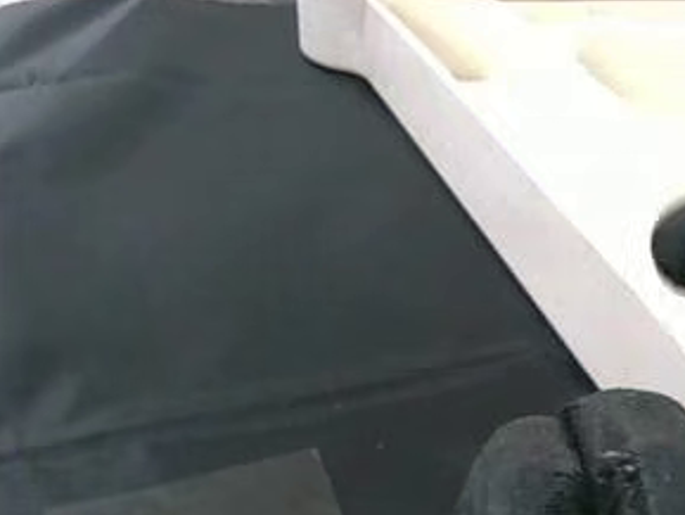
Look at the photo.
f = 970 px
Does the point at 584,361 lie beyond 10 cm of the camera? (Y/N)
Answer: Y.
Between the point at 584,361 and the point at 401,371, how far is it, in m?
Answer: 0.040 m
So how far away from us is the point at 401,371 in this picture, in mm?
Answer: About 209 mm.
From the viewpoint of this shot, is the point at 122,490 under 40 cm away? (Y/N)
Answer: Y.
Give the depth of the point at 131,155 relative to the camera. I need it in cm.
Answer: Close to 29.2 cm.
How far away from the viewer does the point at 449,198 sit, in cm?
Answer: About 27.7 cm.
